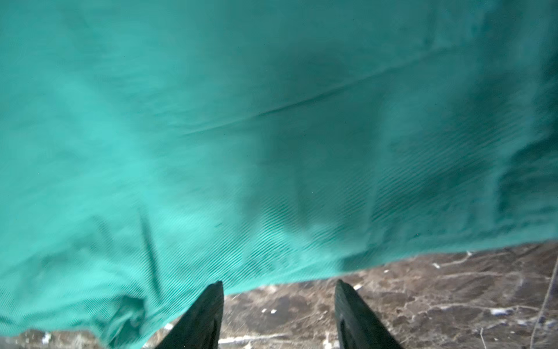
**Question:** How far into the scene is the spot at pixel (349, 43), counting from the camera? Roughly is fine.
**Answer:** 8 cm

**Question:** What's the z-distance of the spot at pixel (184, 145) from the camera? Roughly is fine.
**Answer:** 11 cm

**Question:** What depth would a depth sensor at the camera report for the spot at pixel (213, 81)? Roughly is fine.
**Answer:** 9 cm

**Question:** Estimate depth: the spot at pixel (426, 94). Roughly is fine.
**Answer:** 8 cm

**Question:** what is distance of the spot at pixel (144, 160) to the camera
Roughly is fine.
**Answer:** 11 cm

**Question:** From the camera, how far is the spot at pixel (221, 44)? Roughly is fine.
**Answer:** 9 cm

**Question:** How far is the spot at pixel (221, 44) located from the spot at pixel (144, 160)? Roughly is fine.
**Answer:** 7 cm

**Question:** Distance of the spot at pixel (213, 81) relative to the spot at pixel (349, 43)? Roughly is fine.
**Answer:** 6 cm

